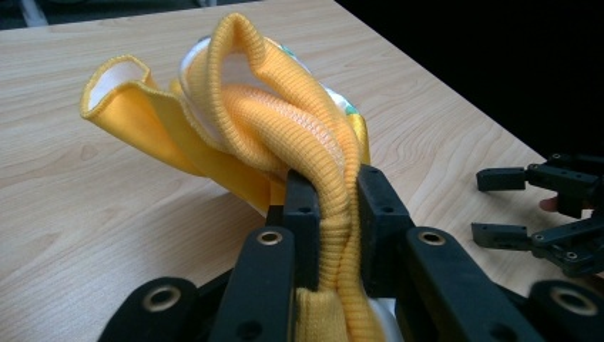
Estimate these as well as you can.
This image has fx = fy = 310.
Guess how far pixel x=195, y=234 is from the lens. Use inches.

8.5 inches

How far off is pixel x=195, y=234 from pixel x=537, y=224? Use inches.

12.7 inches

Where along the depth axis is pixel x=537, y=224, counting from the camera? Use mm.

305 millimeters

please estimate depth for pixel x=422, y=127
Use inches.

14.0 inches

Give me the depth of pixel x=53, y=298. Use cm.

17.4 centimeters

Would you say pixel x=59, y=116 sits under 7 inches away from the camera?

nope

